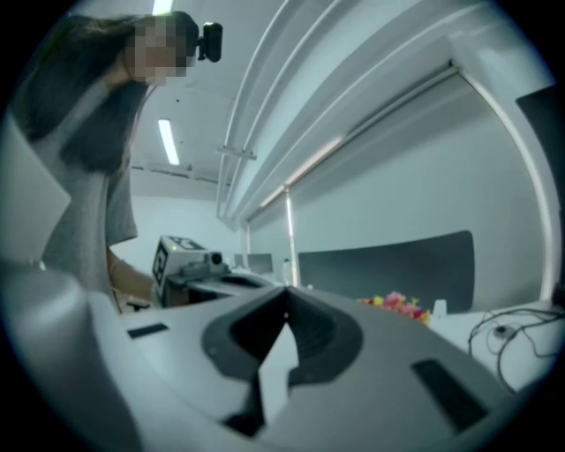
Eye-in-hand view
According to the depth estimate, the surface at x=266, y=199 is two hundred one centimetres from the camera.
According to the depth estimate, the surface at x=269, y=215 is one hundred ninety-eight centimetres from the camera.
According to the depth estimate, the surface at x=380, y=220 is sixty-six centimetres from the camera.
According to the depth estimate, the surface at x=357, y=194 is eighty centimetres from the camera.
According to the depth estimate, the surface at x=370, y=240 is seventy-two centimetres from the camera.
